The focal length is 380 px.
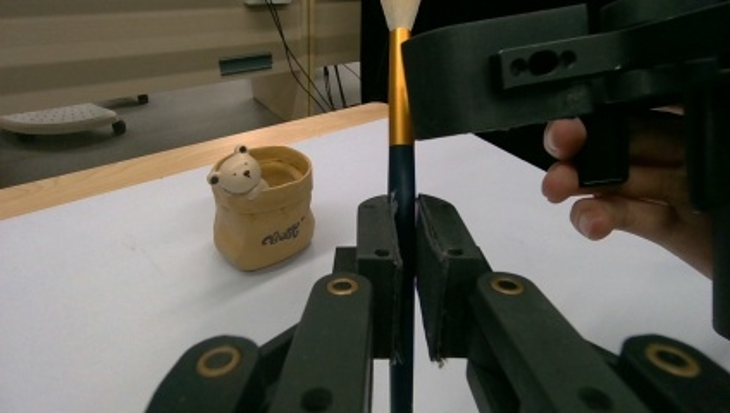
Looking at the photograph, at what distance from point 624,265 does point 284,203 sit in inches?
12.28

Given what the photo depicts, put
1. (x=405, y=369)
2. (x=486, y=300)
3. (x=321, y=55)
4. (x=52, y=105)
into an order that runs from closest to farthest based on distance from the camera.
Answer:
(x=486, y=300) < (x=405, y=369) < (x=52, y=105) < (x=321, y=55)

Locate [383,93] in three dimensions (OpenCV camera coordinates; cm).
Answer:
(6.6, -42.4, 140.3)

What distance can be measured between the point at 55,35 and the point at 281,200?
126.8 cm

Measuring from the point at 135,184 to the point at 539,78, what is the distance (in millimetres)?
416

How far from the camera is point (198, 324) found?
0.866 ft

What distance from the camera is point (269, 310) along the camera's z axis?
27.8 centimetres

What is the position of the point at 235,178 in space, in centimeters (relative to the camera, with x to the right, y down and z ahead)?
(-8.6, -1.9, 24.7)

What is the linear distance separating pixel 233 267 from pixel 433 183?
0.780ft

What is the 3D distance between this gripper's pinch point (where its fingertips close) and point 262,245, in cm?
19.9

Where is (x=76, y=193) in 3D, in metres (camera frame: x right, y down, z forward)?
(-0.311, -0.014, 0.400)

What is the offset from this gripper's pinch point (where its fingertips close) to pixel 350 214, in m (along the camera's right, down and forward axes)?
(-0.025, 0.000, 0.264)

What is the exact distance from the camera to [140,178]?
0.43 metres

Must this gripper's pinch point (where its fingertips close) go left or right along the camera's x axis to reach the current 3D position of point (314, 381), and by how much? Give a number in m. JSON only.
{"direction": "left", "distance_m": 0.016}

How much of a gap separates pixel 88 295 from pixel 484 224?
0.35 m

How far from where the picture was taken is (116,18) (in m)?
1.14

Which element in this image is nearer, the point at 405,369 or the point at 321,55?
the point at 405,369

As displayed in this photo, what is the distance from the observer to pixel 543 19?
0.08 m

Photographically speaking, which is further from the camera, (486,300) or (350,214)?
(350,214)

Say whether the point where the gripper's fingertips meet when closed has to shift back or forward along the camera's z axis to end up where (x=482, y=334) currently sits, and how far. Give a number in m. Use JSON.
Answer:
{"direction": "back", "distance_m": 0.042}

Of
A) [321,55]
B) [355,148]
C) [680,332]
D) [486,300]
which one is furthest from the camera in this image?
[321,55]

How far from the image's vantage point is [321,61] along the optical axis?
1627 millimetres

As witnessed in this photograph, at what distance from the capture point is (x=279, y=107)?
6.210ft

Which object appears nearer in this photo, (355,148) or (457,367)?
(457,367)

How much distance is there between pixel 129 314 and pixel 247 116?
1.81 metres

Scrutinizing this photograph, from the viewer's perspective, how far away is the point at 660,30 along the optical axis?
0.07 metres

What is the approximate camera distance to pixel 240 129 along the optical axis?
1.80 meters
